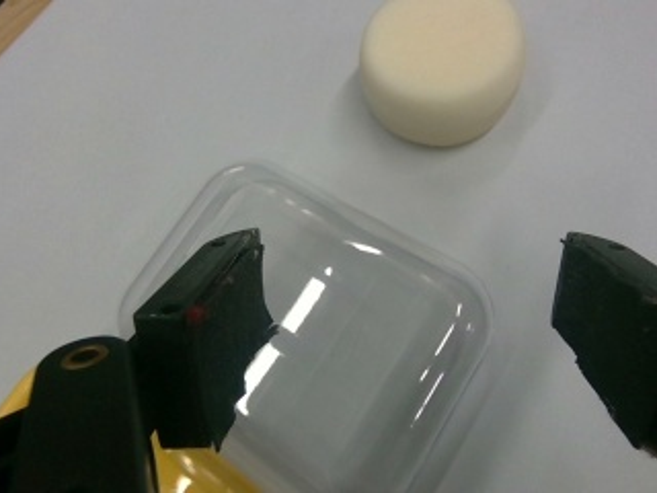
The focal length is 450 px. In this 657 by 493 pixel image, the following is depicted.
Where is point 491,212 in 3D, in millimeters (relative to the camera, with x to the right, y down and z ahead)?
(67, -14, 177)

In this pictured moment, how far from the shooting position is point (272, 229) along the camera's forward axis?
0.666 ft

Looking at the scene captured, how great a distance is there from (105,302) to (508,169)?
0.19 meters

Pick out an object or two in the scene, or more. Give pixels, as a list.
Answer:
- clear plastic square lid [345,360]

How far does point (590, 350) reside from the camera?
84 mm

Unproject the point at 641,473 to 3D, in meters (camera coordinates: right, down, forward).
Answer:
(0.102, 0.074, 0.135)

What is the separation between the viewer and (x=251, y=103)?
23.2 cm

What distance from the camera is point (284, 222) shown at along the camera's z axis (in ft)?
0.66

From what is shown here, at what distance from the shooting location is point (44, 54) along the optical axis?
0.952ft

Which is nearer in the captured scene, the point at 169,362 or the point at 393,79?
the point at 169,362

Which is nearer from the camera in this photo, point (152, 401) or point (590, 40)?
point (152, 401)

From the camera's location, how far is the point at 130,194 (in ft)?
0.76

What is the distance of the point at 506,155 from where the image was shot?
0.18 meters

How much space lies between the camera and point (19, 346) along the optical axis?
21.9 centimetres

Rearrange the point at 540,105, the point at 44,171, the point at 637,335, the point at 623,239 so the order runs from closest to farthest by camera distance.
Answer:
the point at 637,335 → the point at 623,239 → the point at 540,105 → the point at 44,171

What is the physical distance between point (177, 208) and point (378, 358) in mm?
121

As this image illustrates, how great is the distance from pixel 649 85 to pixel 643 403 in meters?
0.17

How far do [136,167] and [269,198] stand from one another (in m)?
0.08
